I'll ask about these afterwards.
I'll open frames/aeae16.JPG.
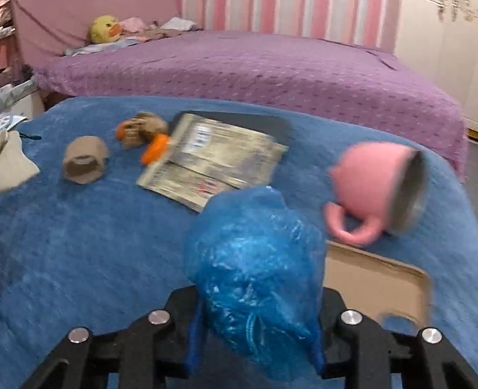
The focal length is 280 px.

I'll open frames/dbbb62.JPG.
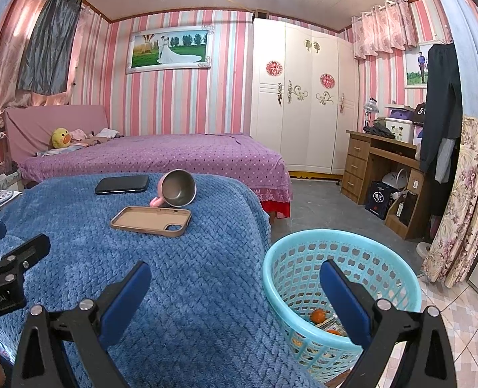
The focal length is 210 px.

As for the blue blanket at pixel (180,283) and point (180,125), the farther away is point (180,125).
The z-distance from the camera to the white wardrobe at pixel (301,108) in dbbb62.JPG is 94.4 in.
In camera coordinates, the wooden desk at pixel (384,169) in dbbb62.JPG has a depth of 68.5 in.
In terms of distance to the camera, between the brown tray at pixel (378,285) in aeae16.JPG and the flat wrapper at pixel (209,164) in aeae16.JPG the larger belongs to the flat wrapper.
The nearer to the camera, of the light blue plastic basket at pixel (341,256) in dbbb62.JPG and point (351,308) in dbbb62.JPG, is point (351,308) in dbbb62.JPG.
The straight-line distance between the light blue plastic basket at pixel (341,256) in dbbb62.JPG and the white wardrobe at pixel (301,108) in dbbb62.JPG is 96.5 in.
